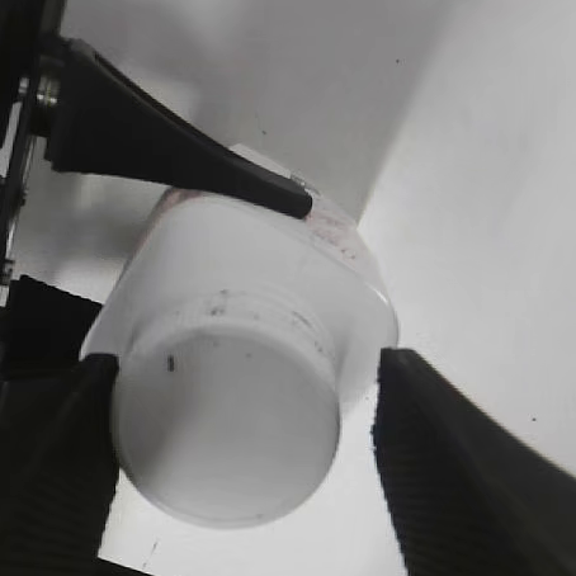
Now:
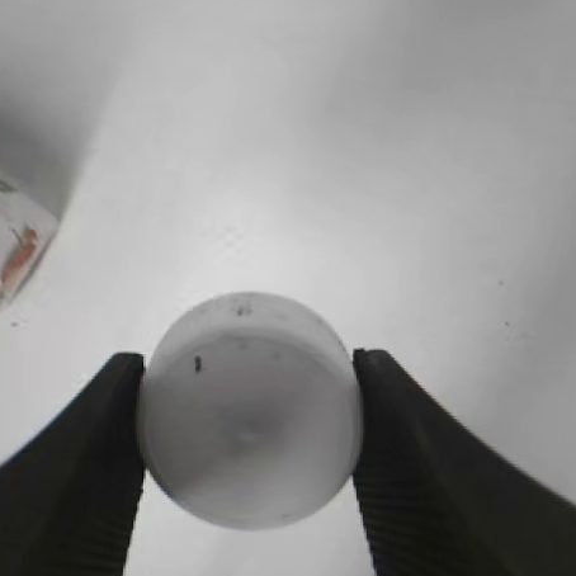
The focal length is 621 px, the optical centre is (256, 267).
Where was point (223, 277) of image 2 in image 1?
[532, 270]
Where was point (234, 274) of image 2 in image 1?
[545, 265]
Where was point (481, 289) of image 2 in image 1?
out of view
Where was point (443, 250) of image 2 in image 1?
out of view
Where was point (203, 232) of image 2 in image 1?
[512, 220]
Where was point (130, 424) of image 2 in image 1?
on the gripper
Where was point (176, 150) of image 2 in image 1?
[488, 124]
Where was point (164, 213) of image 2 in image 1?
[465, 203]
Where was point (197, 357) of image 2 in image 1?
moved
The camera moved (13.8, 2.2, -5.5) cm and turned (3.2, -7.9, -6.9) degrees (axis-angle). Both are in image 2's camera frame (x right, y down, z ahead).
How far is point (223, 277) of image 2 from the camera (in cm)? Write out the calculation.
Match in image 1: (532, 270)
Lens distortion: small
With the camera's turn undone = (532, 270) rotated by (-3.2, 7.9, 6.9) degrees = (638, 347)
Disparity in x = 638 - 223 = 415 px
Pixels from centre = 638 - 256 = 382 px
Depth = (focal length * move right - pixels from centre * move ahead) / disparity = (621 * 13.8 - 382 * (-5.5)) / 415 = (8569.8 - (-2101)) / 415 = 10670.8 / 415 = 25.7 cm
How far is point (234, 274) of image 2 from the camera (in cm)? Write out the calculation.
Match in image 1: (545, 265)
Lens distortion: small
With the camera's turn undone = (545, 265) rotated by (-3.2, 7.9, 6.9) degrees = (654, 344)
Disparity in x = 654 - 234 = 420 px
Pixels from centre = 654 - 256 = 398 px
Depth = (focal length * move right - pixels from centre * move ahead) / disparity = (621 * 13.8 - 398 * (-5.5)) / 420 = (8569.8 - (-2189)) / 420 = 10758.8 / 420 = 25.6 cm
